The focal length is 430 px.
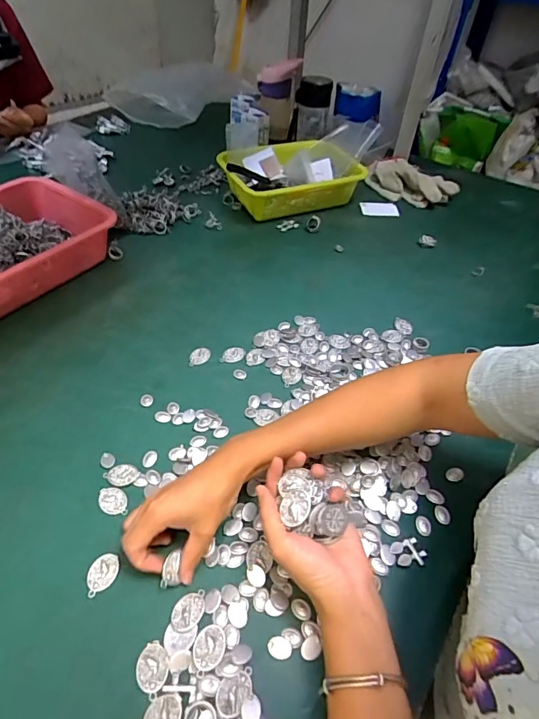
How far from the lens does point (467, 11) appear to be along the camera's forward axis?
4.782 feet

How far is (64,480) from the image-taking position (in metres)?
0.448

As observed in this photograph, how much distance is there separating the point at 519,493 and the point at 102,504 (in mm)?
372

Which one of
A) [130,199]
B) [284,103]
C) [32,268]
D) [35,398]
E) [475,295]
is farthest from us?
[284,103]

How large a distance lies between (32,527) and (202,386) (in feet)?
0.768

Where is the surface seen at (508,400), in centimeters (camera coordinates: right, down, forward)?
(18.6, 3.2, 33.6)

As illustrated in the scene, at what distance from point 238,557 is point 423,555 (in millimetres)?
177

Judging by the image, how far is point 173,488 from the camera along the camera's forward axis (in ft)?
1.372

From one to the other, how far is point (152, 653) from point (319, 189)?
29.79 inches

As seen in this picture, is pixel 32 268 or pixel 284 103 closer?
pixel 32 268

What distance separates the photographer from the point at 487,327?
2.177ft

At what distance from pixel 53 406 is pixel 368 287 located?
1.668 feet

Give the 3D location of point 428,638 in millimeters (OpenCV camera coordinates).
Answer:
(135, 237, 366)

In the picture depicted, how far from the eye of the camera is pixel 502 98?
5.851 feet

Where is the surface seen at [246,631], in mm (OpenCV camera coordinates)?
(-19, 231, 367)

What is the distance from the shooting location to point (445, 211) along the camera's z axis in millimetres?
892

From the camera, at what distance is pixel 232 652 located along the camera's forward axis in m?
0.355

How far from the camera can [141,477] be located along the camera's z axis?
457 mm

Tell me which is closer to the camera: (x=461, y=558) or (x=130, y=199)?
(x=461, y=558)

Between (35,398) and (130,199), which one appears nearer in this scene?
(35,398)

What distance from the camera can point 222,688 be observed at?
0.337 metres

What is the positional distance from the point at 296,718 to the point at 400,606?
4.82 inches

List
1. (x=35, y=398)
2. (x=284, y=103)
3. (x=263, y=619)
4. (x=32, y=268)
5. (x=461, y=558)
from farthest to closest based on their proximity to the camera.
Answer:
(x=284, y=103)
(x=32, y=268)
(x=35, y=398)
(x=461, y=558)
(x=263, y=619)
